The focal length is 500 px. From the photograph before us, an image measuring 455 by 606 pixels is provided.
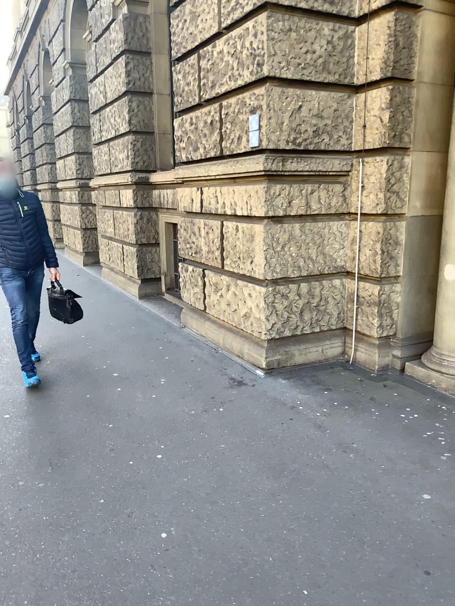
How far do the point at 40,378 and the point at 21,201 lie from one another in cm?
146

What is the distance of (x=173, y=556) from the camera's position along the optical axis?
6.97 ft

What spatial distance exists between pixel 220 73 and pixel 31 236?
213 centimetres

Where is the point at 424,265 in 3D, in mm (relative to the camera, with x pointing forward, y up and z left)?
(4211, 262, -1657)

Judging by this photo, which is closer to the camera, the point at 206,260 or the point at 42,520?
the point at 42,520

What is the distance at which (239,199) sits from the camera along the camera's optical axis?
4.30m

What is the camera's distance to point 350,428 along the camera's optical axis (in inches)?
127

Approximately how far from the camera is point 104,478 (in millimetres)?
2688

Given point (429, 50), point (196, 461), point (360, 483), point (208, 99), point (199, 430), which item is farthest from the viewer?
point (208, 99)

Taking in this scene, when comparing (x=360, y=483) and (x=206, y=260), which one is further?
(x=206, y=260)

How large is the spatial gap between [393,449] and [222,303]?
2.21m

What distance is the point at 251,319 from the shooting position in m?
4.39

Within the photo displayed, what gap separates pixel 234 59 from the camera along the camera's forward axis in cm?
412

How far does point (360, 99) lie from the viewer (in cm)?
405

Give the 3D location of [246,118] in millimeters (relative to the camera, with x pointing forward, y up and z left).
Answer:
(4086, 1449, -162)

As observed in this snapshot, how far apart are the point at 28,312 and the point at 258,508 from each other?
261 cm

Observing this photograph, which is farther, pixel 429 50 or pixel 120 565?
pixel 429 50

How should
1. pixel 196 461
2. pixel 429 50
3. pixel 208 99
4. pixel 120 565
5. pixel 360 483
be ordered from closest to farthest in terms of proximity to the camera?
pixel 120 565 → pixel 360 483 → pixel 196 461 → pixel 429 50 → pixel 208 99

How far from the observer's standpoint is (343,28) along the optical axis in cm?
396

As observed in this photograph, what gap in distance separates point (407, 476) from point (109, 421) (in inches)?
74.1

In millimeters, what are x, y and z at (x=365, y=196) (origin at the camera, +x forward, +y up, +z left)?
(4121, 820, -1135)

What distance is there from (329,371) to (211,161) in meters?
2.16

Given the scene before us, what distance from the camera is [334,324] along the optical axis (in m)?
4.52
